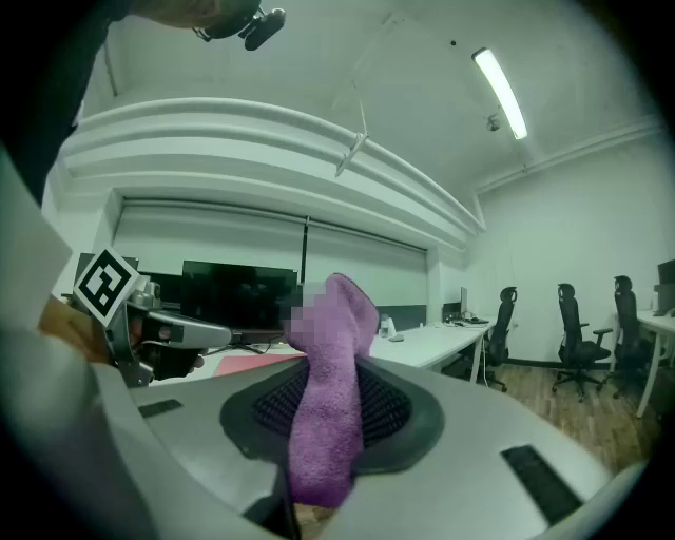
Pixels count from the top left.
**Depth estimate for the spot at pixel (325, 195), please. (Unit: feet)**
~4.4 feet

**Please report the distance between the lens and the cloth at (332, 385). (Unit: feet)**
~0.3 feet

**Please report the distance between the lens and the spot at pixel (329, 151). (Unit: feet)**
~3.1 feet

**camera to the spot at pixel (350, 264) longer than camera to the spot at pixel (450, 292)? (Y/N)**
N

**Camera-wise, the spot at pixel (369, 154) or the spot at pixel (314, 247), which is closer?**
the spot at pixel (369, 154)

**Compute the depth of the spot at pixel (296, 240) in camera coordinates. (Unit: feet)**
~4.4 feet

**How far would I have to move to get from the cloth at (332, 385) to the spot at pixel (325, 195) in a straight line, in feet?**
~4.8 feet

